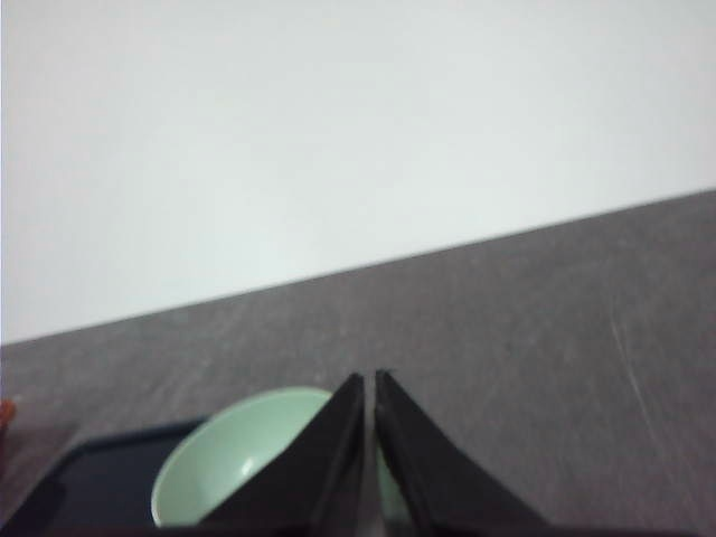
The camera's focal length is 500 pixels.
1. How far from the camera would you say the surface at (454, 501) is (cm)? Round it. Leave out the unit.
7
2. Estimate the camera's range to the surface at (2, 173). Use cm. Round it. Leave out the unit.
73
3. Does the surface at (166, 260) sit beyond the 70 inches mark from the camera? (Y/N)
N.
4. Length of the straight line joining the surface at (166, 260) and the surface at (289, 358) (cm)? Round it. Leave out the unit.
33
